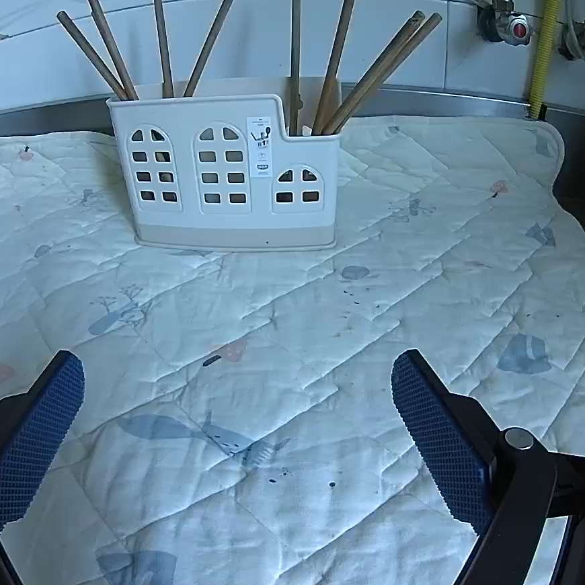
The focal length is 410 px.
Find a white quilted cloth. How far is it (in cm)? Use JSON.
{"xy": [237, 493], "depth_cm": 19.3}
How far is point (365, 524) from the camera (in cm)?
16.7
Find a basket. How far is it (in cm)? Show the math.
Location: (215, 175)
Endpoints: (122, 167), (337, 161)
Size in the image = √((337 - 122)² + (167 - 161)²) = 215 px
True size ≈ 18.7 cm
Distance from the camera = focal length × true size / size in the image = 410 × 18.7 / 215 = 35.7 cm
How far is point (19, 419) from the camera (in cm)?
7.2
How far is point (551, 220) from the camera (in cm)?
36.9
